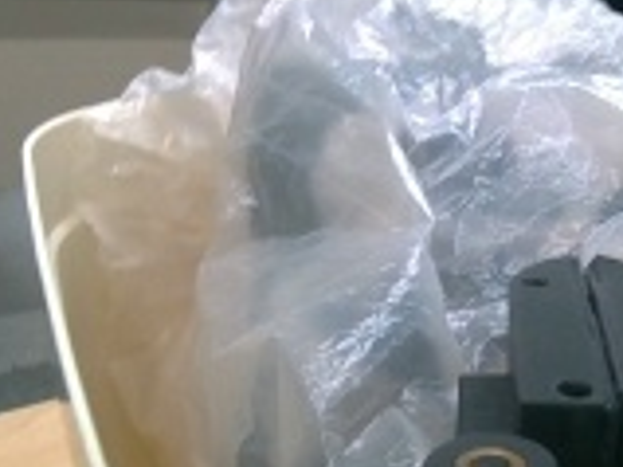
The range from the camera to the surface at [577, 206] is 157 millimetres.
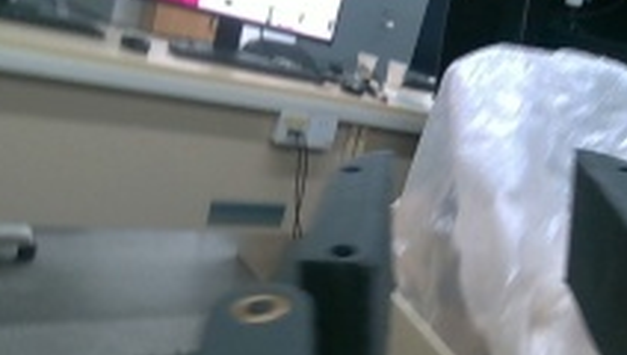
The range from the camera to the surface at [7, 211] is 1509 millimetres.
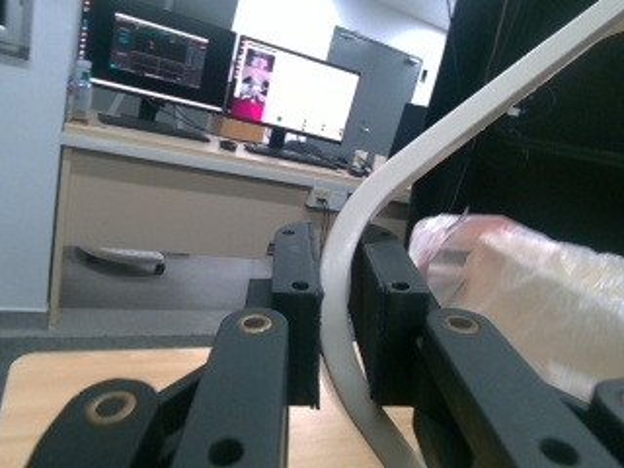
The range from the camera to the surface at [186, 301] is 1903 millimetres.
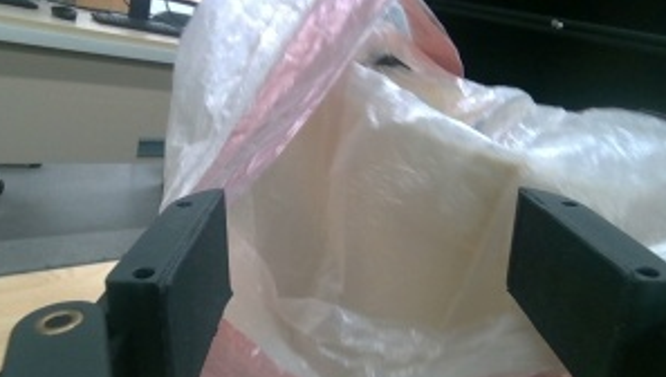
The range from the camera to the surface at [77, 252] is 1591 millimetres.
